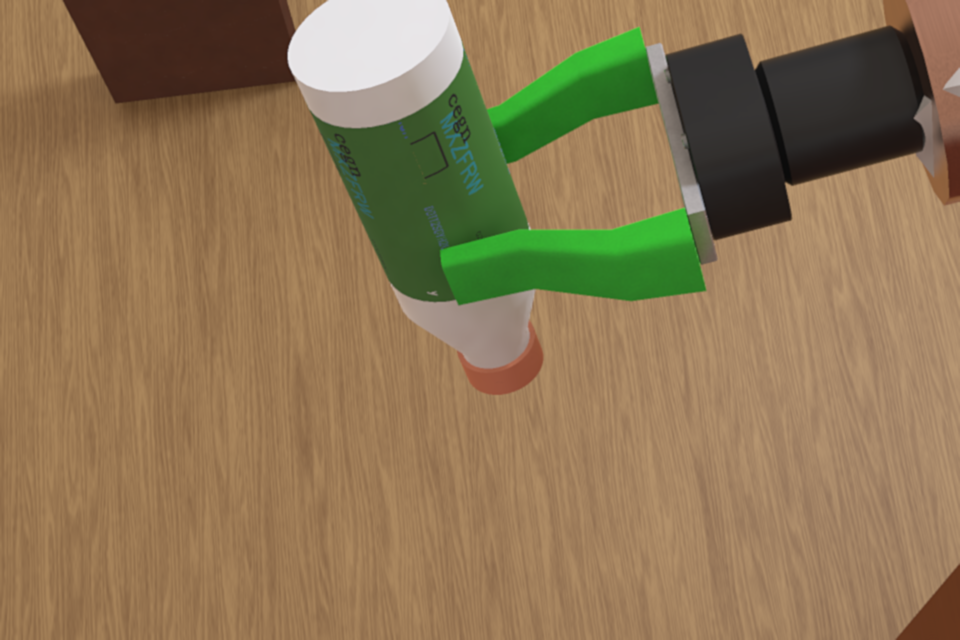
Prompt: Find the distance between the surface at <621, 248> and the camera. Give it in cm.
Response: around 55.3 cm

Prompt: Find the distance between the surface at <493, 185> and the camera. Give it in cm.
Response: around 57.8 cm

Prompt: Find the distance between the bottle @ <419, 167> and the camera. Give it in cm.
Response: around 55.4 cm

